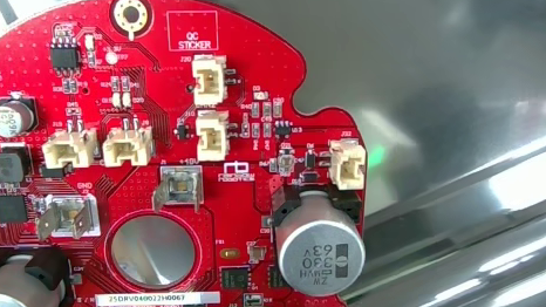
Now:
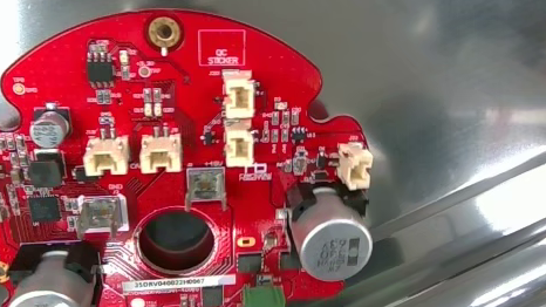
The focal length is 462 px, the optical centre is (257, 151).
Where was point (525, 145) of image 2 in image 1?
out of view
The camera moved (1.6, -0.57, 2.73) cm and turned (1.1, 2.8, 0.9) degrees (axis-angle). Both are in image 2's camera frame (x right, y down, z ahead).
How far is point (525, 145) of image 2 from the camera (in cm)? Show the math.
Same point in image 1: out of view, so can't triangulate
Depth by eye ≈ 12.8 cm
